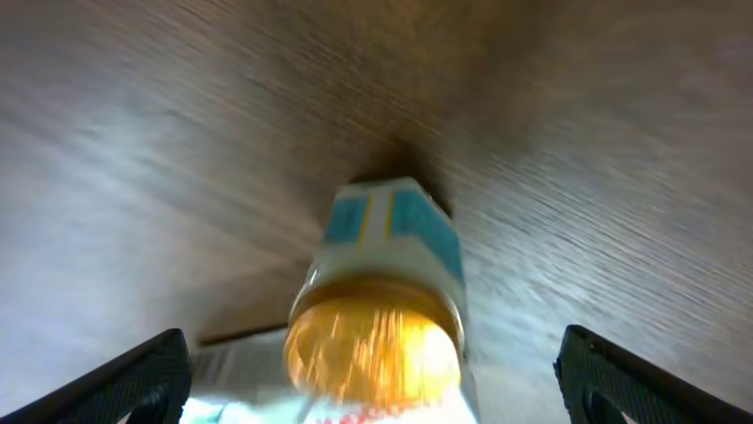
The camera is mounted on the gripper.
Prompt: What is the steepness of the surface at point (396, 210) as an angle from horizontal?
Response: 88 deg

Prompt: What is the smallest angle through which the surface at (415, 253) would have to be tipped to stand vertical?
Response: 4 deg

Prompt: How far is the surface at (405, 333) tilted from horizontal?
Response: 21 deg

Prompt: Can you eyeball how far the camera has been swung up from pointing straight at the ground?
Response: 34 deg

